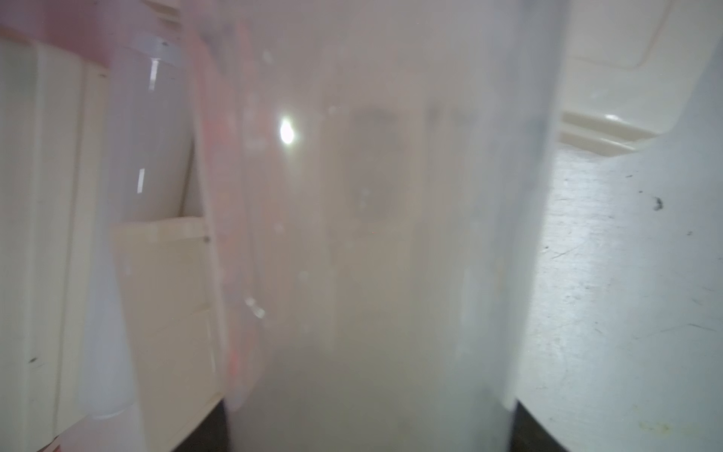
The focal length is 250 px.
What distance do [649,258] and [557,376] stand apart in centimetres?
8.6

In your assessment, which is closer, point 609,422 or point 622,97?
point 622,97

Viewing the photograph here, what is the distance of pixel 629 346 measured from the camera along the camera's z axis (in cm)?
15.2

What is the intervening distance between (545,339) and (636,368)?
49mm

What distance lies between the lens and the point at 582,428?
0.165 meters

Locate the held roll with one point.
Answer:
(391, 235)

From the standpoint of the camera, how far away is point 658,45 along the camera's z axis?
0.128 meters

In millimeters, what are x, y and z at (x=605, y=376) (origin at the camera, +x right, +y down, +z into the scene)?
(152, 91, 157)

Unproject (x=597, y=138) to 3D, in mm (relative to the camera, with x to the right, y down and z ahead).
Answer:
(132, -44, 142)

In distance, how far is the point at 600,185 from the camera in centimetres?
14.5

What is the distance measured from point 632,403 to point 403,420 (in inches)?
6.24

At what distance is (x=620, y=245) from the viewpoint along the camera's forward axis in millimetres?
147

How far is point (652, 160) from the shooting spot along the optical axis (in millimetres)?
137

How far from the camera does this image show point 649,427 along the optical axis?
0.154 meters

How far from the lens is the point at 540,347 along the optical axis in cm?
16.5

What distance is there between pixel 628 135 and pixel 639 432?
0.557 feet

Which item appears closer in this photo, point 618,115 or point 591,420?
point 618,115
